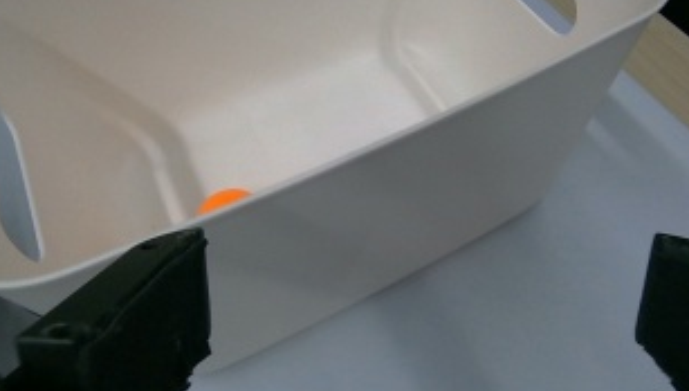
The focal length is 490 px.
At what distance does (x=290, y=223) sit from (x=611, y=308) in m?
0.20

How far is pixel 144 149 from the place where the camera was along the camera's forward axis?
31.7 centimetres

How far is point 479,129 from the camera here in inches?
6.19

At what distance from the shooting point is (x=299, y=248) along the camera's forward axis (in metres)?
0.17

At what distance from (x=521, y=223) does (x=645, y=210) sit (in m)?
0.08

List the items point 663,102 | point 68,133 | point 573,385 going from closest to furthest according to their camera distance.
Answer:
1. point 573,385
2. point 68,133
3. point 663,102

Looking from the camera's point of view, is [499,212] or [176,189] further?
[176,189]

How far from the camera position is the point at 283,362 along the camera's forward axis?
0.25m

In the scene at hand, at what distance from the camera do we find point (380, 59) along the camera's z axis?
0.35 meters

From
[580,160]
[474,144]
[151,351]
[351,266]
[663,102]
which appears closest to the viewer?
[151,351]

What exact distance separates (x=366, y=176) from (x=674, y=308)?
87 millimetres

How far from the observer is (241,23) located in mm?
297

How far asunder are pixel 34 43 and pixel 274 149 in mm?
135

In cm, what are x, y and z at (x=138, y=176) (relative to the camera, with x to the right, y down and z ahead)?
(-12.7, -1.1, 30.8)

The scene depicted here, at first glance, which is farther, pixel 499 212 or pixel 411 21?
pixel 411 21

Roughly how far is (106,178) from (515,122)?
229 millimetres

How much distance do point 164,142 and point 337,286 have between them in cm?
17.0

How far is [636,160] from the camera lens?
0.30 m

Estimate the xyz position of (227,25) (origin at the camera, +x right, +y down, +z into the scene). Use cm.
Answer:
(-6.8, -10.0, 29.5)

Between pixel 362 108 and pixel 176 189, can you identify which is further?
pixel 362 108

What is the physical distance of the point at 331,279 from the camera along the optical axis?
0.674 feet

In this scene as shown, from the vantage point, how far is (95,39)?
10.38 inches

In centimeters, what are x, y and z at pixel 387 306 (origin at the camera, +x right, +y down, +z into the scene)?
(2.4, 6.1, 26.4)
